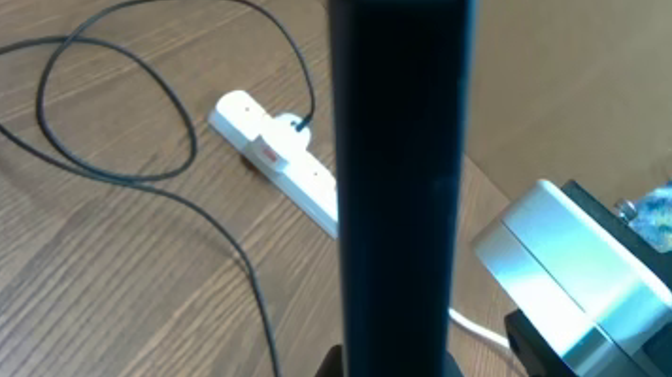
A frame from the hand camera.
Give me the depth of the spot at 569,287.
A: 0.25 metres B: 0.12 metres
B
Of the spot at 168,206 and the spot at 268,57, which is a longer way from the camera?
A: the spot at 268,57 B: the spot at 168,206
A
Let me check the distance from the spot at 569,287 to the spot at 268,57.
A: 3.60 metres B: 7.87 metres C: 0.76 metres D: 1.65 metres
C
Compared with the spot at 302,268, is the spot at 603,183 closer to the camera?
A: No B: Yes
A
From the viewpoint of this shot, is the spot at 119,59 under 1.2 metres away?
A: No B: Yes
B
